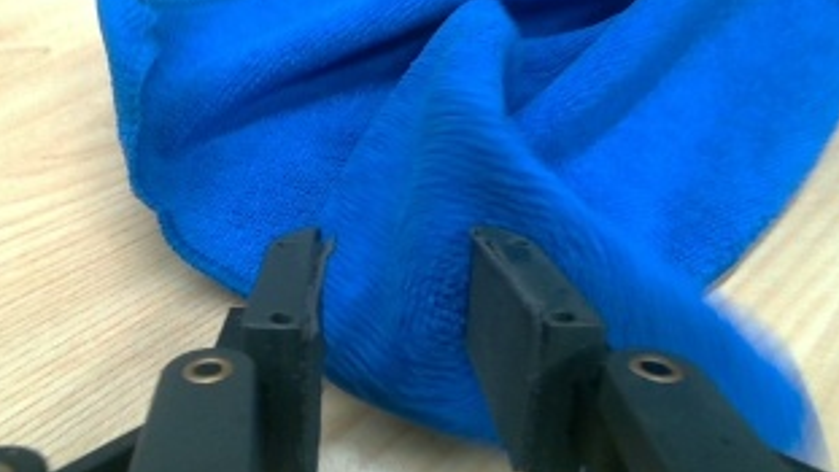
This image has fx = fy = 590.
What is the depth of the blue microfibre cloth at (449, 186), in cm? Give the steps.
Physical size ≈ 18.7 cm
Edge pixels: (133, 186), (797, 186)
Apparent size = 797 - 133 = 664 px
Depth = focal length × physical size / apparent size = 590 × 18.7 / 664 = 16.6 cm
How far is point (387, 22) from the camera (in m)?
0.183
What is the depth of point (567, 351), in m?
0.074
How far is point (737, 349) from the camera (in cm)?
10.8
